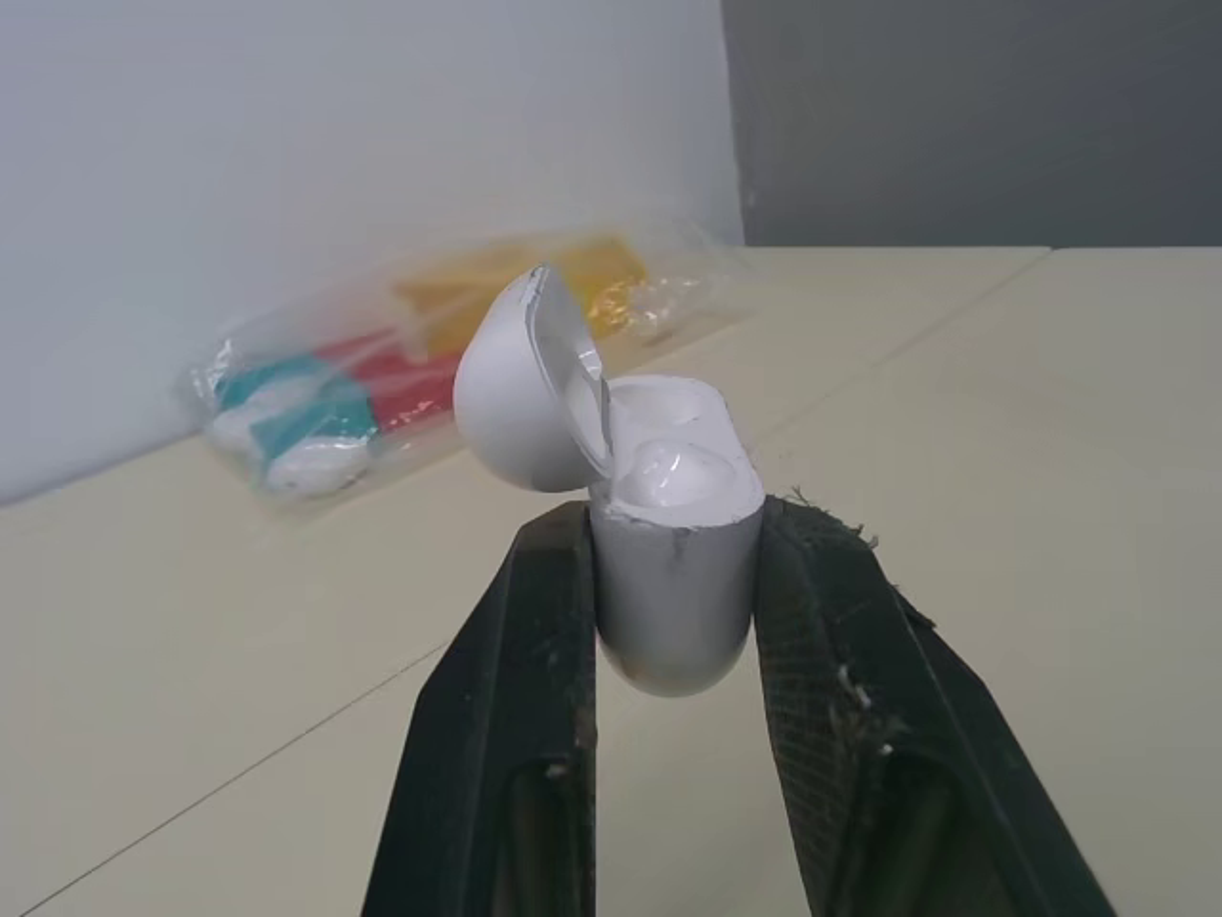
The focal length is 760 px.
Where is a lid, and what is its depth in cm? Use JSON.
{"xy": [531, 400], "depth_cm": 7.8}
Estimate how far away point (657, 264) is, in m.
0.566
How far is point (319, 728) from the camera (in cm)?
24.1
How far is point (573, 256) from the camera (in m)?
0.540
